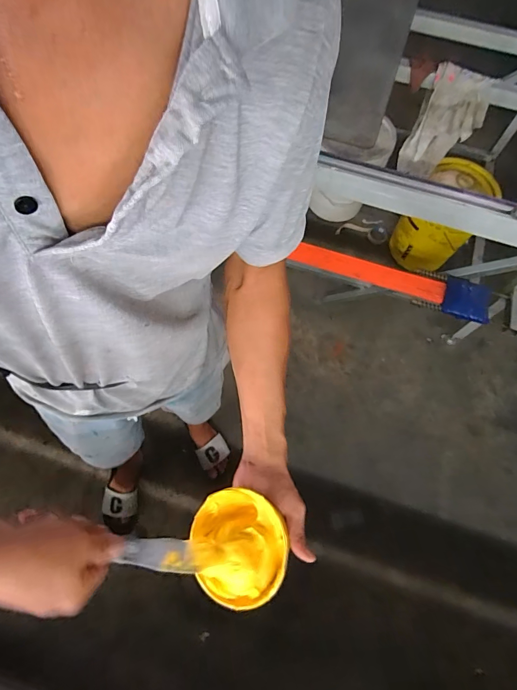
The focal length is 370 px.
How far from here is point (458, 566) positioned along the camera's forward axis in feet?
3.846

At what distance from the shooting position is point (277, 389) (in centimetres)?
48.0

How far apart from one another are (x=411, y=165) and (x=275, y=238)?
1062 millimetres

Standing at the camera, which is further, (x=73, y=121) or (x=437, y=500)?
(x=437, y=500)

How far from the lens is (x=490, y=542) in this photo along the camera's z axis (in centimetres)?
121.3

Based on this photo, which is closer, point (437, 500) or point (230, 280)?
point (230, 280)

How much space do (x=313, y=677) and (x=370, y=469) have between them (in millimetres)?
629

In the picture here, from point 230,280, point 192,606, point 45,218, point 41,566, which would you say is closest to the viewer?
point 45,218

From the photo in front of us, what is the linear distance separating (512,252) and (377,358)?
23.60 inches

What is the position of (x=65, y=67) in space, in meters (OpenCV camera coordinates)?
(-0.088, -0.127, 0.170)

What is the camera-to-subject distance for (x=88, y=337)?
1.134 feet

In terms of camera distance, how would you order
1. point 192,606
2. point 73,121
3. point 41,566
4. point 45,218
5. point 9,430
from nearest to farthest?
point 73,121 < point 45,218 < point 41,566 < point 192,606 < point 9,430

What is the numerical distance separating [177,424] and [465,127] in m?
1.266

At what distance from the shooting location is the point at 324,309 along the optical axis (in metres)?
1.492

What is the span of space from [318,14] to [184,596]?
4.579 ft

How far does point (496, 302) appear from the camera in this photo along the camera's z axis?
118.2 cm

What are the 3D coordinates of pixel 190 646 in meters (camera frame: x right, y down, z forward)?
(-0.196, 0.871, 1.081)

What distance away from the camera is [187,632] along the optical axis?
1102 millimetres

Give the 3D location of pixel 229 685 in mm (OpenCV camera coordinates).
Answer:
(-81, 950, 1043)

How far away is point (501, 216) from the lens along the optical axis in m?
0.727

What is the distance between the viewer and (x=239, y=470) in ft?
1.626

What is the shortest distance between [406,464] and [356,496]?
220 mm

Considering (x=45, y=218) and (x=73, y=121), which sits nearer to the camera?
(x=73, y=121)
